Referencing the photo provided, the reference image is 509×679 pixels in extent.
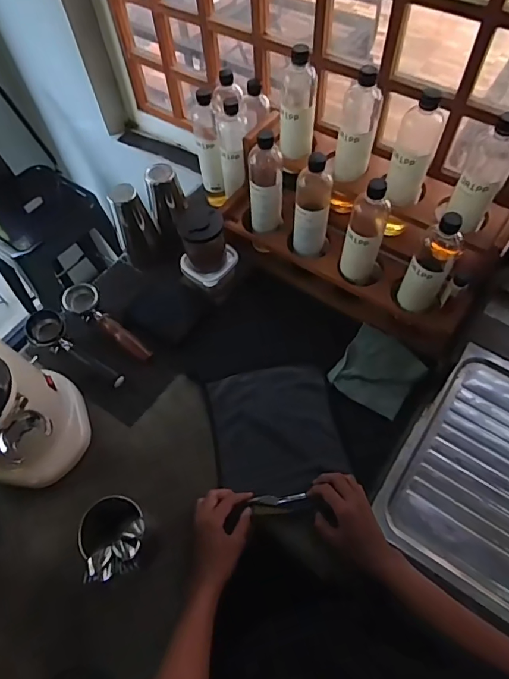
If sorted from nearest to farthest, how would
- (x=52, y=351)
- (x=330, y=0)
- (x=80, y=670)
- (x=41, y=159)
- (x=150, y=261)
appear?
(x=80, y=670) → (x=330, y=0) → (x=52, y=351) → (x=150, y=261) → (x=41, y=159)

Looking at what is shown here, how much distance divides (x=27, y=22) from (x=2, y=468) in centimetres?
110.8

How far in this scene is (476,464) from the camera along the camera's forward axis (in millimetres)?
799

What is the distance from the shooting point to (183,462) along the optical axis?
78.4cm

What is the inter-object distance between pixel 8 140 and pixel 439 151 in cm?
124.6

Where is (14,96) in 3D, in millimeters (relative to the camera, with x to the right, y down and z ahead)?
(-743, -754, 1361)

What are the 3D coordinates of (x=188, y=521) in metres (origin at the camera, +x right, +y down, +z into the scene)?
(-0.109, 0.303, 0.732)

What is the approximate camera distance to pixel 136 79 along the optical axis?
1179 millimetres

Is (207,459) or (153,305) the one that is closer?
(207,459)

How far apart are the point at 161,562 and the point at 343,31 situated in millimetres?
2344

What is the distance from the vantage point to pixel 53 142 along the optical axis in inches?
60.59

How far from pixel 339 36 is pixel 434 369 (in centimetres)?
194.1

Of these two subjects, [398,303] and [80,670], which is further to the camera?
[398,303]

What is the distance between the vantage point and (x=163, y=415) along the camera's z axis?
0.838 metres

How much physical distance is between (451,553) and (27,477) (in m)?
0.736

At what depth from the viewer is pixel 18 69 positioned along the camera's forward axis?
132.8 centimetres

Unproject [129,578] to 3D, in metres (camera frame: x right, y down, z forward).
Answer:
(-0.200, 0.382, 0.704)

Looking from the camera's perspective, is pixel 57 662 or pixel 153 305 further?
pixel 153 305

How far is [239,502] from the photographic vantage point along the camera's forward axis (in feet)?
2.407

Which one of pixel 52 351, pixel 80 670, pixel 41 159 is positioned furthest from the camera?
pixel 41 159

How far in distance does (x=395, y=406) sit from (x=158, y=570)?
499 mm

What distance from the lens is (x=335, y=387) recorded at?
839 millimetres

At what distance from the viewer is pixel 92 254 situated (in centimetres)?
183.3
